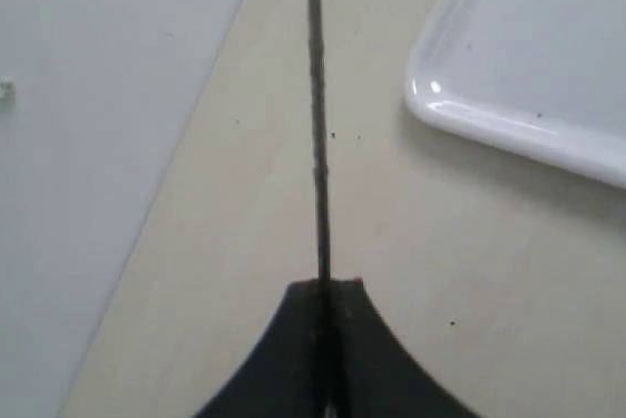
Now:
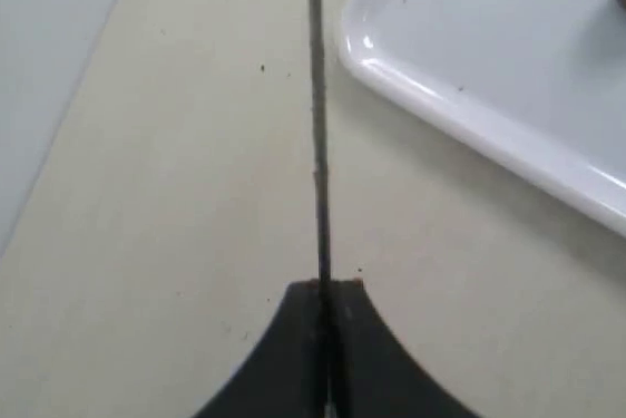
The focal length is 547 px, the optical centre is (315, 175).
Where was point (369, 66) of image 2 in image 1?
[437, 108]
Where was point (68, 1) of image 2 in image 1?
[157, 103]
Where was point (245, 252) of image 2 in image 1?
hidden
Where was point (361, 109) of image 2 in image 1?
[436, 152]
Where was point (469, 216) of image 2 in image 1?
[571, 241]
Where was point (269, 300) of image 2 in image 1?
hidden
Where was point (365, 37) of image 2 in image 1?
[433, 82]
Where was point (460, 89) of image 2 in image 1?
[539, 116]
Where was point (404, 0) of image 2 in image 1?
[469, 45]
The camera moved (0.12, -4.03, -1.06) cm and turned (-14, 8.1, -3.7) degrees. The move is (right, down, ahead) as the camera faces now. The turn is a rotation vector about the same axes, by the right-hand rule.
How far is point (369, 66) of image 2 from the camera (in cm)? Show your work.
Match in image 1: (437, 108)
Lens distortion: small
With the camera's turn undone = (437, 108) rotated by (14, -8.1, 3.7) degrees = (371, -26)
Shift in y = -26 - 66 = -92 px
Pixels from centre = -26 - 175 = -201 px
Depth = (focal length · move down - pixels from centre · move ahead) / shift = (547 · (-4.03) - (-201) · (-1.06)) / (-92) = (-2204.41 - 213.06) / (-92) = -2417.47 / (-92) = 26.3 cm
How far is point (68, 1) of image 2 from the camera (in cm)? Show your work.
Match in image 1: (157, 103)
Lens distortion: small
With the camera's turn undone = (157, 103) rotated by (14, -8.1, 3.7) degrees = (64, -63)
Shift in y = -63 - 1 = -64 px
Pixels from centre = -63 - 175 = -238 px
Depth = (focal length · move down - pixels from centre · move ahead) / shift = (547 · (-4.03) - (-238) · (-1.06)) / (-64) = (-2204.41 - 252.28) / (-64) = -2456.69 / (-64) = 38.4 cm
